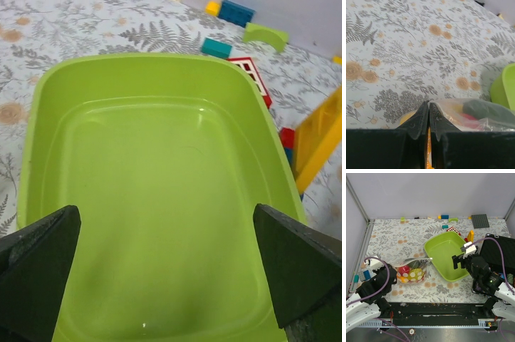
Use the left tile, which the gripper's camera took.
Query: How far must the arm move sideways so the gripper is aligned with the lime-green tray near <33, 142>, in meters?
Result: 0.140 metres to the left.
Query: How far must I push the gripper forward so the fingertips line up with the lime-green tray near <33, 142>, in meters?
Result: 0.150 metres.
